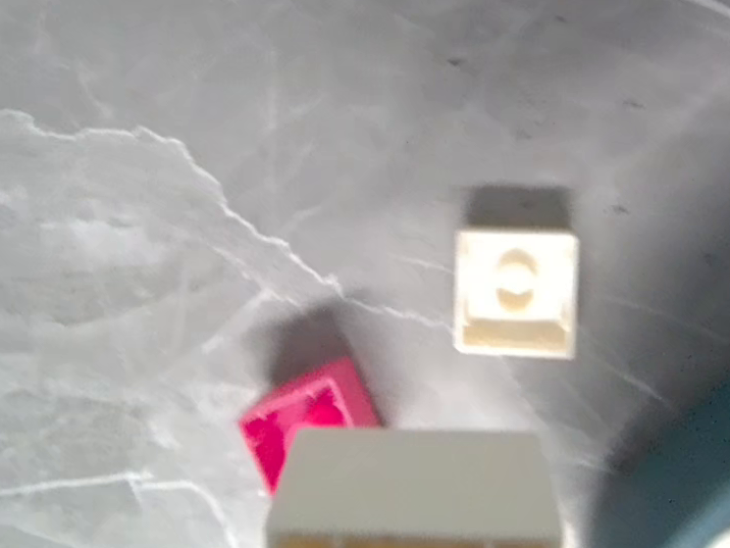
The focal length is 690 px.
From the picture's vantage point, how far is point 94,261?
0.224 m

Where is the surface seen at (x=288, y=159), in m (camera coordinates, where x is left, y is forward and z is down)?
(0.022, 0.205, -0.033)

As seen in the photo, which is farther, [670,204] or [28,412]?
[28,412]

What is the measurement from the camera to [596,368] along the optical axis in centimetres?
19.9

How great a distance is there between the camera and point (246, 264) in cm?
21.4

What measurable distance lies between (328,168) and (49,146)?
0.091 m

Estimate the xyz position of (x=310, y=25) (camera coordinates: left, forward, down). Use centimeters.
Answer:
(1.5, 19.7, -6.9)

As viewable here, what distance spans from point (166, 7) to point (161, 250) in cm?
7.0

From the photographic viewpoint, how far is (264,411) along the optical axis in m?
0.197

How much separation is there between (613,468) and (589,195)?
76mm

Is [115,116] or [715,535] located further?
[115,116]

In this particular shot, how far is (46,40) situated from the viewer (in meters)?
0.214

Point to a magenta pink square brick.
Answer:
[306,418]

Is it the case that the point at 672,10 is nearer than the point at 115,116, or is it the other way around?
the point at 672,10

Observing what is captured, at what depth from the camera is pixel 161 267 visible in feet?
0.722

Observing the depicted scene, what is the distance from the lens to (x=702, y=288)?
189mm

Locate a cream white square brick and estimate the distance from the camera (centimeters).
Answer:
[515,276], 18.7 centimeters

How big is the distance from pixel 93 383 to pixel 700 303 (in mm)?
189

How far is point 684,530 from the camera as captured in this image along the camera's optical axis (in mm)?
136
